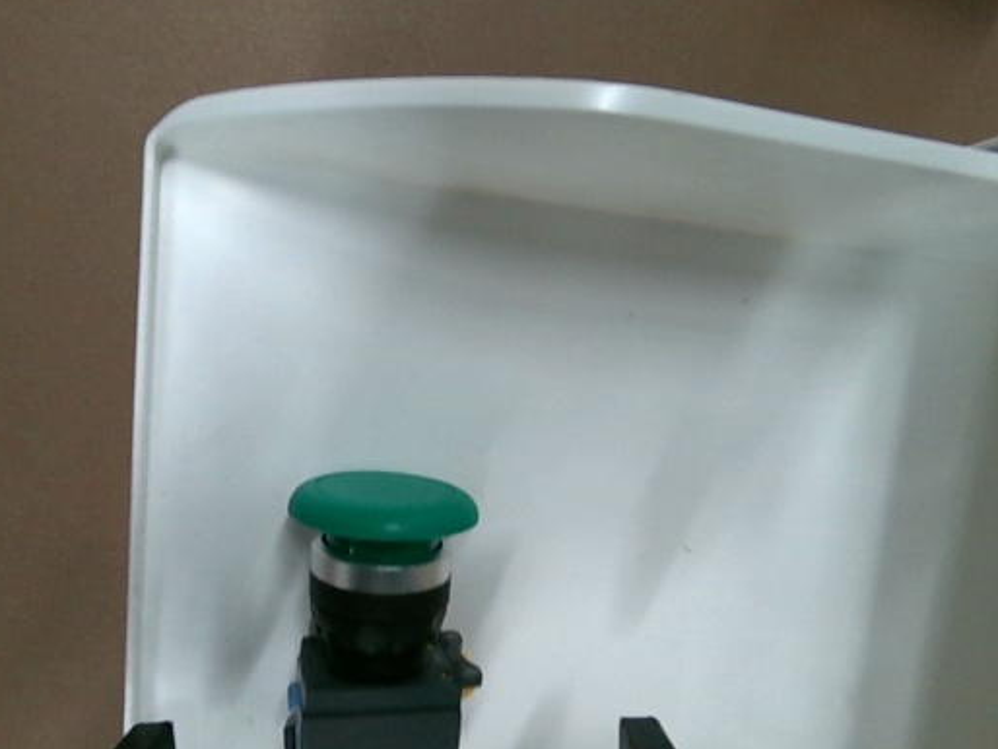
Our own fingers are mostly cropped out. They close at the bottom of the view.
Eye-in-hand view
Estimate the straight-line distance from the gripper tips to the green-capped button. 5.3 centimeters
